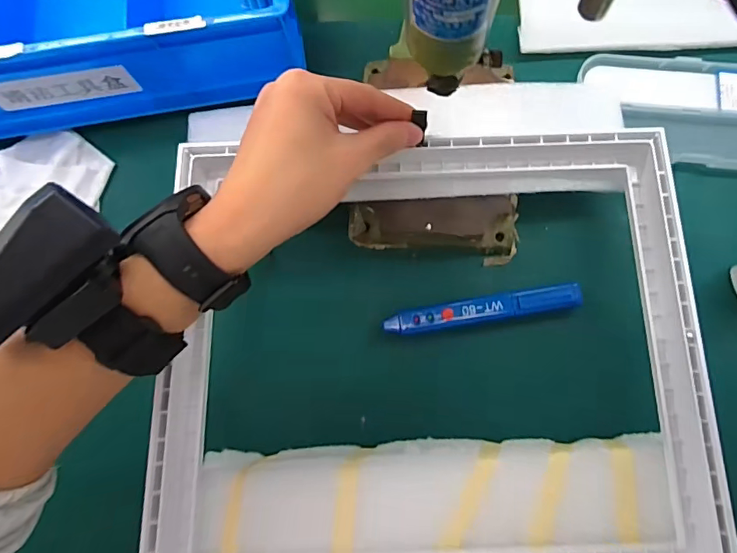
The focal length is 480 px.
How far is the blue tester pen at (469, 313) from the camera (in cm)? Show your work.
Edge pixels: (381, 326), (582, 295)
Physical size parallel to the image plane: about 14.8 cm
Apparent size = sqrt((582 - 381)^2 + (326 - 295)^2) = 203 px
Depth = focal length * physical size / apparent size = 480 * 14.8 / 203 = 35.0 cm
